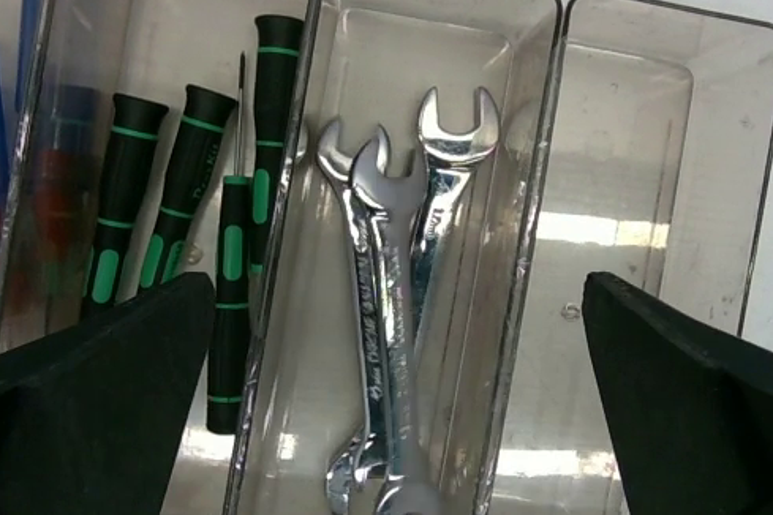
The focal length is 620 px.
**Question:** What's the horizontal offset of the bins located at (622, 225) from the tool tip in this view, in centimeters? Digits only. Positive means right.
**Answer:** +8.9

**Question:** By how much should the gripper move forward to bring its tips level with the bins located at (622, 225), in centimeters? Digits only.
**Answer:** 7.7

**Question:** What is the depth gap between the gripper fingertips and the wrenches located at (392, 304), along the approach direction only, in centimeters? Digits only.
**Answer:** 4.5

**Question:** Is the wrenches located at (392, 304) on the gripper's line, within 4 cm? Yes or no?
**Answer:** No.

